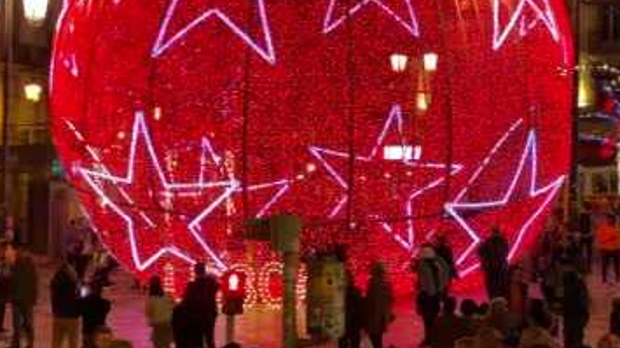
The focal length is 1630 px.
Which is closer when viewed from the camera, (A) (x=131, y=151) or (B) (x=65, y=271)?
(B) (x=65, y=271)

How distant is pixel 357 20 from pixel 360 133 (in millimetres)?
1505

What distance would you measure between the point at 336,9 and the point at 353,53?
63 cm

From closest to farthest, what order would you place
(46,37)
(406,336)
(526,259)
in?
(406,336)
(526,259)
(46,37)

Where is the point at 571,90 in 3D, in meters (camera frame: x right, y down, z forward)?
(3.98, -1.27, 24.95)

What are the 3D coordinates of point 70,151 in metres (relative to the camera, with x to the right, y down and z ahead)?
(-3.44, -0.33, 23.34)

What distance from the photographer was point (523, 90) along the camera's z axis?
22767 mm

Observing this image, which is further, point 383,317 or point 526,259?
point 526,259

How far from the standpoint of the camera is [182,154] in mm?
21713

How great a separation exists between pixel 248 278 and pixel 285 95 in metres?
3.15

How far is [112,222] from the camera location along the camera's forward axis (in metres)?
23.4

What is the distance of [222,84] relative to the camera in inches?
847

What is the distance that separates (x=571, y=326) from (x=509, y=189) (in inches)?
207

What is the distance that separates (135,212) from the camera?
2268 centimetres

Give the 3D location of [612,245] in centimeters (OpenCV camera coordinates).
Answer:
(537, 127, 2928)

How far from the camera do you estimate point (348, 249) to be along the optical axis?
874 inches

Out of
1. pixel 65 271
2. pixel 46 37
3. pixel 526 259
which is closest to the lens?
pixel 65 271

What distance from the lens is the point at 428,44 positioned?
72.1ft

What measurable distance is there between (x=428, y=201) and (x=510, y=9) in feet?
9.83

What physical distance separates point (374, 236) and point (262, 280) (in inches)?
78.9

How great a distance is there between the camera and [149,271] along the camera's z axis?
2363 centimetres

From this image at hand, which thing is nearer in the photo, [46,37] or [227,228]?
[227,228]

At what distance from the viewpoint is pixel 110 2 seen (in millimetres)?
22514
